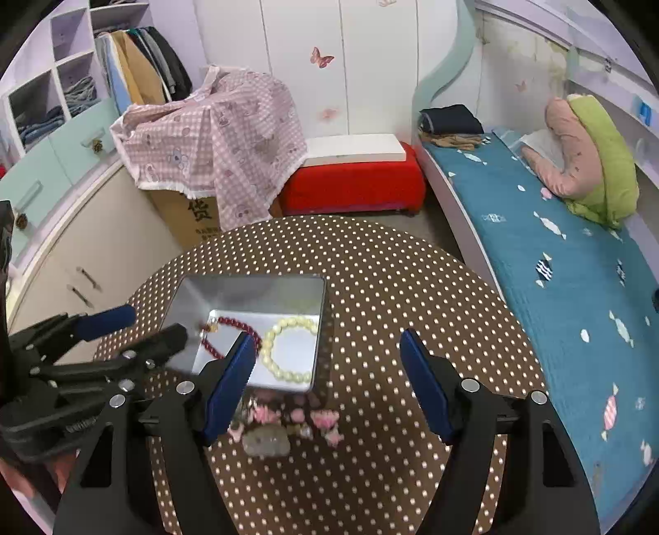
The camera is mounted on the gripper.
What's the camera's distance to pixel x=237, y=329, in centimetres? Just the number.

25.6

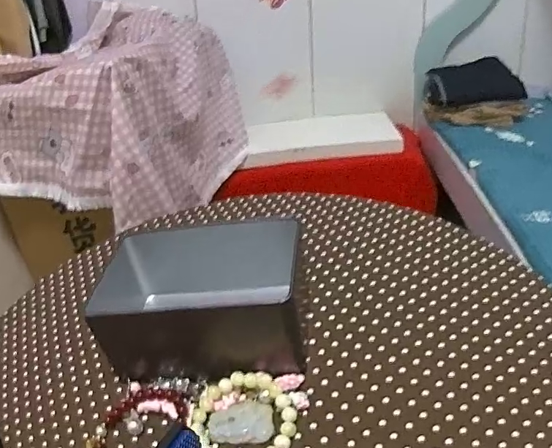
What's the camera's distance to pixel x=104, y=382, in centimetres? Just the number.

31.6

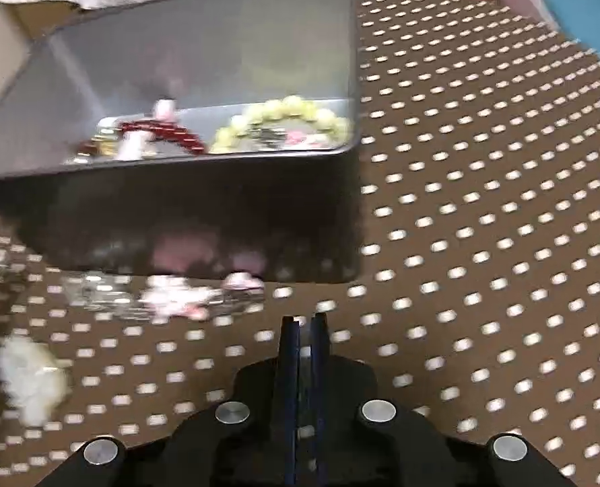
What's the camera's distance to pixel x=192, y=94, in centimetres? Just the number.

18.8

